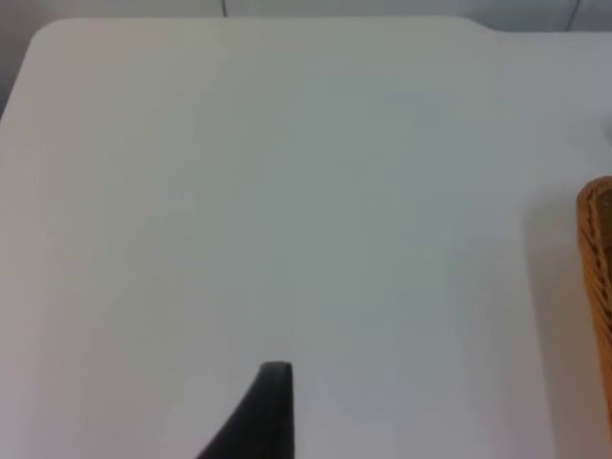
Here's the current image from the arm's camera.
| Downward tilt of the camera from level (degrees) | 57 |
